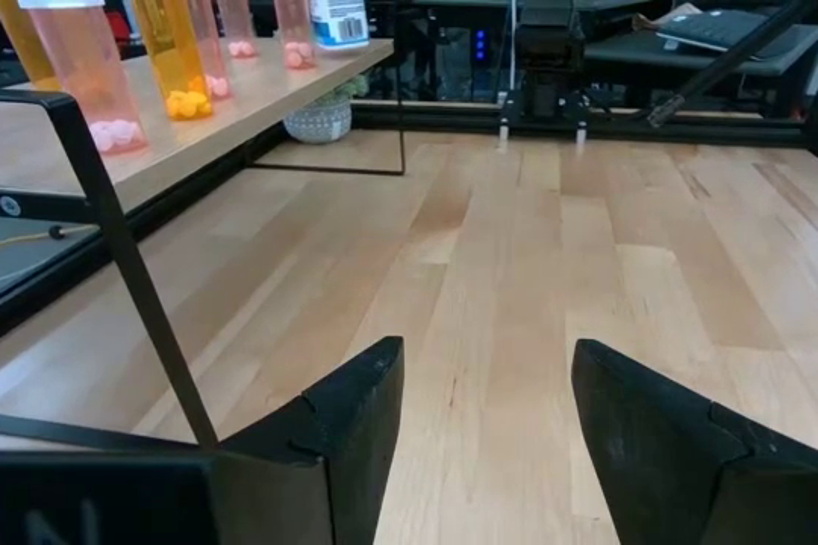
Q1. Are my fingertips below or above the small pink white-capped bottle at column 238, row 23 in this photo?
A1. In the photo, the fingertips are below the small pink white-capped bottle at column 238, row 23.

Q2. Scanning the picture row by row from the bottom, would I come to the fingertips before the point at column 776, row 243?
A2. Yes.

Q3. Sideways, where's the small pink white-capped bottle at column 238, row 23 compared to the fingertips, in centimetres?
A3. 19.3 cm to the left, approximately.

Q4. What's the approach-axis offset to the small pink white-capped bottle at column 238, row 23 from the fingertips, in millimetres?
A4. That'd be 377 mm.

